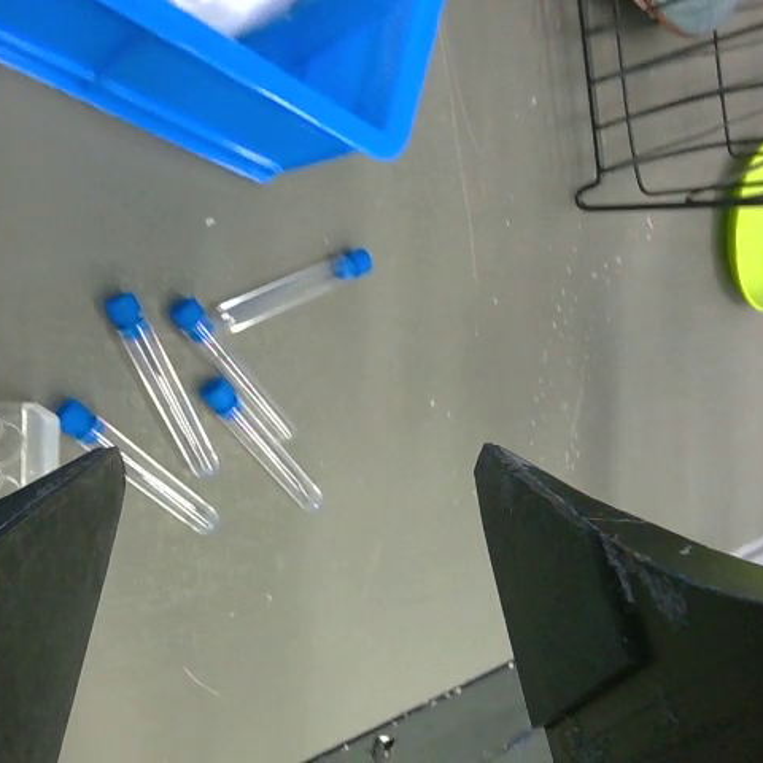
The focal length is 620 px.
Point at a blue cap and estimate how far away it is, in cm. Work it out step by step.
Location: (353, 263)
Edge pixels: (333, 271), (370, 258)
Apparent size = √((370 - 333)² + (271 - 258)²) = 39 px
Physical size ≈ 2.0 cm
Distance from the camera = focal length × physical size / apparent size = 620 × 2.0 / 39 = 31.8 cm
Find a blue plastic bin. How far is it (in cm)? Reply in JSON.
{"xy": [318, 64], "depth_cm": 25.9}
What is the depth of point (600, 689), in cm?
8.7
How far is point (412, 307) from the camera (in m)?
0.344
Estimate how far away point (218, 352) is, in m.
0.279
